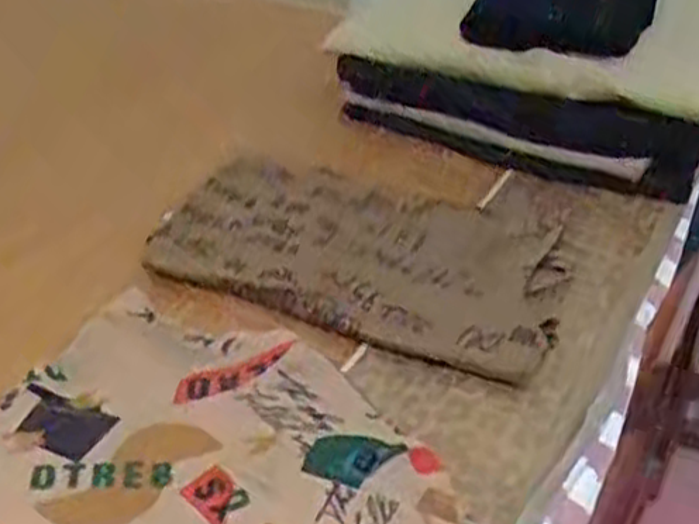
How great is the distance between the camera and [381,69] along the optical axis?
77.0 cm

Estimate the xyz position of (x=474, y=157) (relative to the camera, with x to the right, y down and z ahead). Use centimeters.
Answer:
(9.8, -8.2, 76.9)

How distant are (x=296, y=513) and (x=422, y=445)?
76 millimetres

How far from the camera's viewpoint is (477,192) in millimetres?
800

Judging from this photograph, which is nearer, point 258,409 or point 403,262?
point 258,409

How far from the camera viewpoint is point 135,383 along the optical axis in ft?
1.712

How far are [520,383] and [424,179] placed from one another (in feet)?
1.031

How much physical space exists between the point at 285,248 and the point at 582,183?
0.243 metres

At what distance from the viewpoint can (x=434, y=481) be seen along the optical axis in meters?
0.481

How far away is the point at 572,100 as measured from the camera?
2.302 ft

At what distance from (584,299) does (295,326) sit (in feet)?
0.597

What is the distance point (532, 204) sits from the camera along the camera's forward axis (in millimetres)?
754

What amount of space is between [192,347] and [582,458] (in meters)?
0.220

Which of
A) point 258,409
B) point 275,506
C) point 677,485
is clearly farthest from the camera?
point 677,485

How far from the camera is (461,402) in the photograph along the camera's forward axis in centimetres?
53.4

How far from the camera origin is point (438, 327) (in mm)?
580

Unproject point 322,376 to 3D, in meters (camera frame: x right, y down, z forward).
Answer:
(-0.015, 0.062, 0.531)

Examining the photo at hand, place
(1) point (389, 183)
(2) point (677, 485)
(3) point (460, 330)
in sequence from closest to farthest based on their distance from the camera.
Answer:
(3) point (460, 330)
(1) point (389, 183)
(2) point (677, 485)

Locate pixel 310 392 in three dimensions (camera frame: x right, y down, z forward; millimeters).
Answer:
(-21, 69, 524)

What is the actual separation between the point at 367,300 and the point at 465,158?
24.0 cm

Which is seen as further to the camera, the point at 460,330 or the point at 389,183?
the point at 389,183

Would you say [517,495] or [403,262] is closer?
[517,495]

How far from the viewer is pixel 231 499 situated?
0.470 metres
